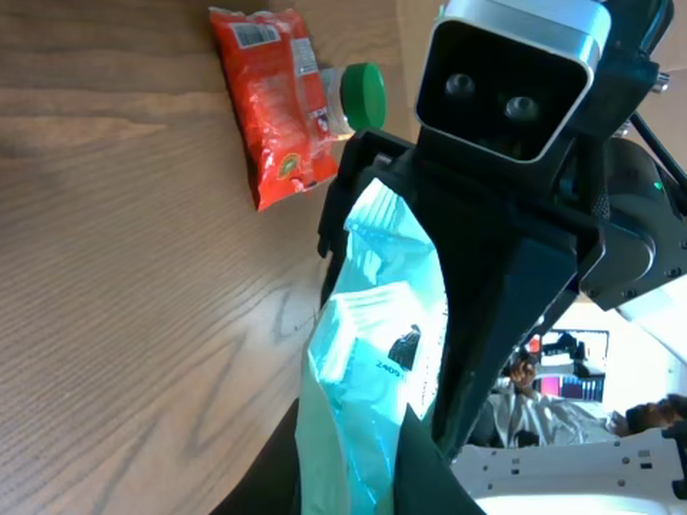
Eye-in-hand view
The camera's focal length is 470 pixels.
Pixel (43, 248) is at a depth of 9.6 inches.
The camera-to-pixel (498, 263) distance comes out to 5.8 inches.
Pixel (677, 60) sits 26.5 inches from the camera.
